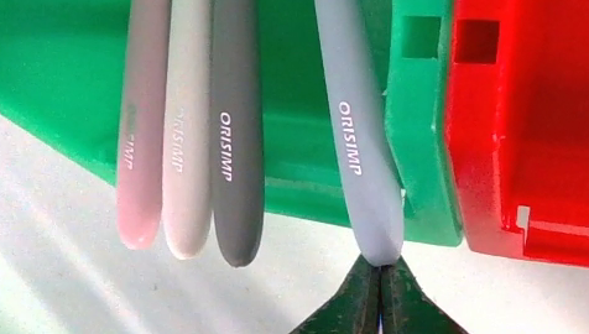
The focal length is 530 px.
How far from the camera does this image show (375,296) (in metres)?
0.107

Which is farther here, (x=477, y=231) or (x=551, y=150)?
(x=551, y=150)

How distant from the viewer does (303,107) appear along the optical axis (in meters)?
0.185

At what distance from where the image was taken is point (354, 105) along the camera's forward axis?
12.7 cm

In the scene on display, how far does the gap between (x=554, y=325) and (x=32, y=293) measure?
244mm

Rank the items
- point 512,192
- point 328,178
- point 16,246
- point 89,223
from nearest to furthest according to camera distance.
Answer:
point 512,192 < point 328,178 < point 89,223 < point 16,246

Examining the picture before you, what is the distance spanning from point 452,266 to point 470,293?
0.012m

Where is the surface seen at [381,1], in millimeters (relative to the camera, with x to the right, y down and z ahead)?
(26, -48, 157)

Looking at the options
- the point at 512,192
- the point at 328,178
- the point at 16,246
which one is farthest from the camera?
the point at 16,246

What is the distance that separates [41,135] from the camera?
0.529 ft

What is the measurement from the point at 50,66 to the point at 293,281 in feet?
0.356

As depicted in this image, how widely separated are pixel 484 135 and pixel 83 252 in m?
0.216

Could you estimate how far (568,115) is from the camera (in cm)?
14.6

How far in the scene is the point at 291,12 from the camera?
7.06 inches

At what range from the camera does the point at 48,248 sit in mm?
268

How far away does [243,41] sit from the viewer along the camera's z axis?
15.1 cm

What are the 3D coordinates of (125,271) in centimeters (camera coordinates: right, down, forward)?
(-7.4, 4.7, 24.8)

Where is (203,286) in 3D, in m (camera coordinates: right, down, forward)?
(-0.037, 0.050, 0.229)

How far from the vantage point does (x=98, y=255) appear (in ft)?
0.831

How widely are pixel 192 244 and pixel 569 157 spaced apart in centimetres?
11.0

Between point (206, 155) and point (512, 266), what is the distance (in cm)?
10.3

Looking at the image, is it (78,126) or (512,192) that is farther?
(78,126)

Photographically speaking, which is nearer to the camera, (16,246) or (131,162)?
(131,162)
